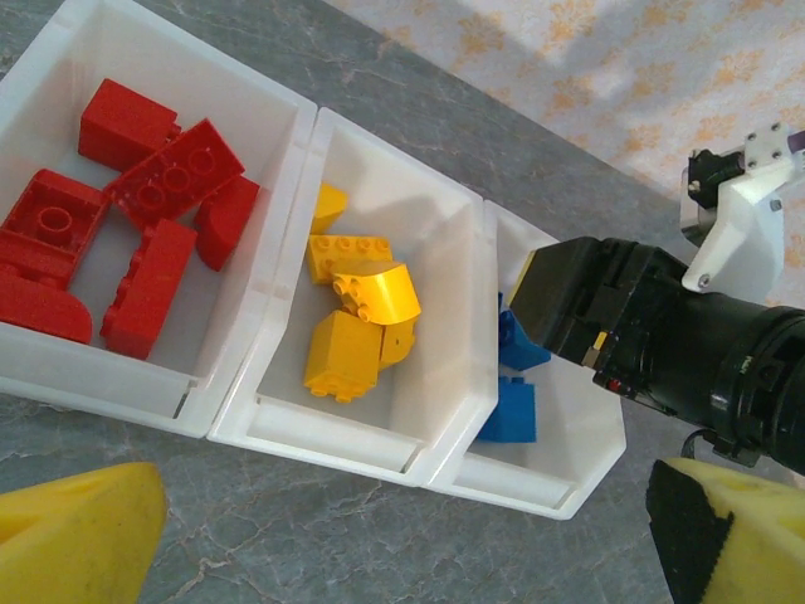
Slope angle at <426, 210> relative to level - 89 degrees
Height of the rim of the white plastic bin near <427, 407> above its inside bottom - 77 mm
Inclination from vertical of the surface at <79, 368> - 51 degrees
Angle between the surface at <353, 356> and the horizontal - 2 degrees
